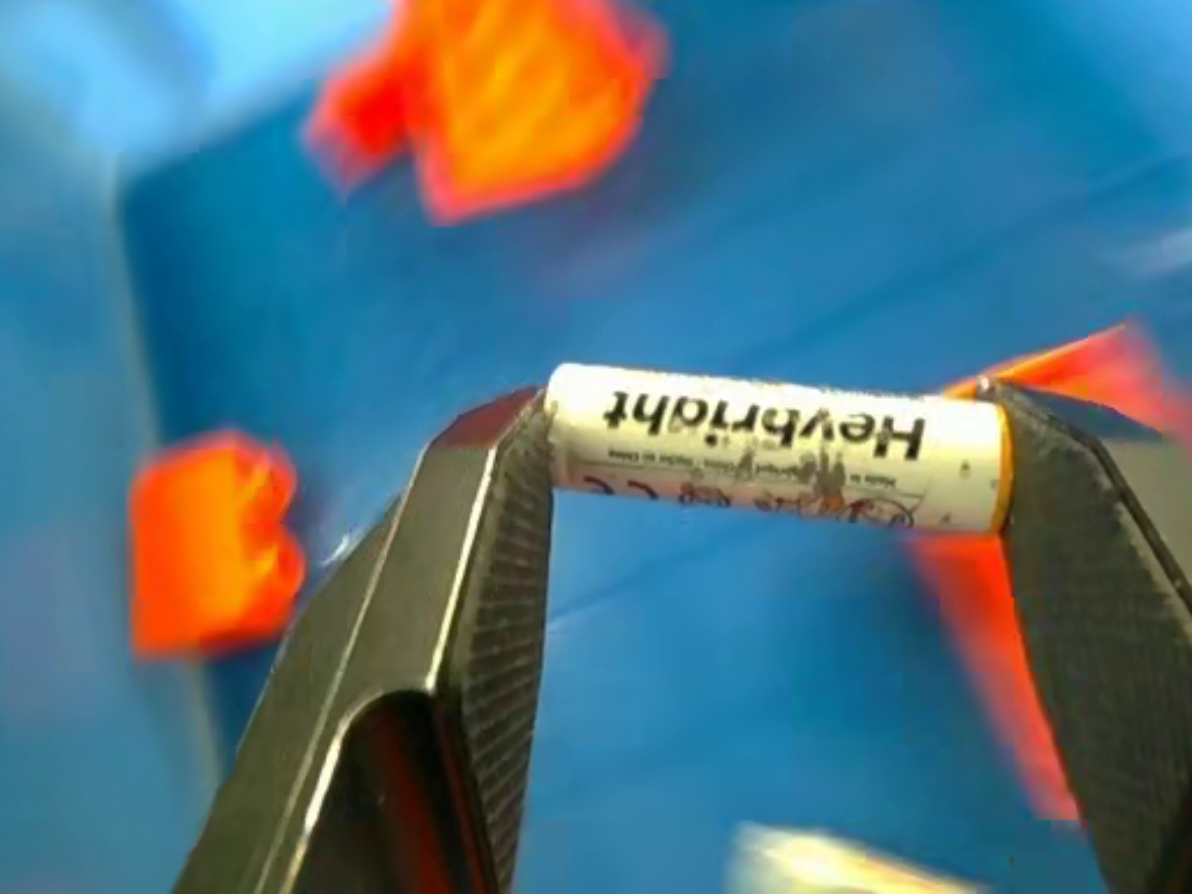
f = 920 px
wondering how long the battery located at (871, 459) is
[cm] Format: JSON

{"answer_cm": 4.7}

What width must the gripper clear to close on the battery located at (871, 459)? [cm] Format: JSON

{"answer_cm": 1.3}

